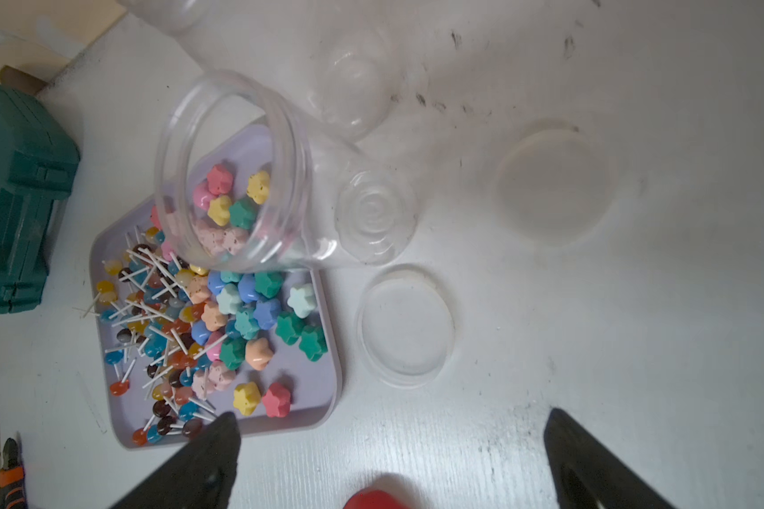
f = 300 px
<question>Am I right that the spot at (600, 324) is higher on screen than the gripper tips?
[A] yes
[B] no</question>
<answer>A</answer>
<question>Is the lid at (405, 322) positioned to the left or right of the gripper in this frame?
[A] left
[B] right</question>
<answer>B</answer>
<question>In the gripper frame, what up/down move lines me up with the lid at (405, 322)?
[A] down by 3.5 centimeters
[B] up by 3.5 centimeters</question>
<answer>A</answer>
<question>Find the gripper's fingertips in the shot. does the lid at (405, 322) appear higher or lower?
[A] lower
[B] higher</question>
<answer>B</answer>
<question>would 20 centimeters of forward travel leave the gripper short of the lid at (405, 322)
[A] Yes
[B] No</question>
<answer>B</answer>
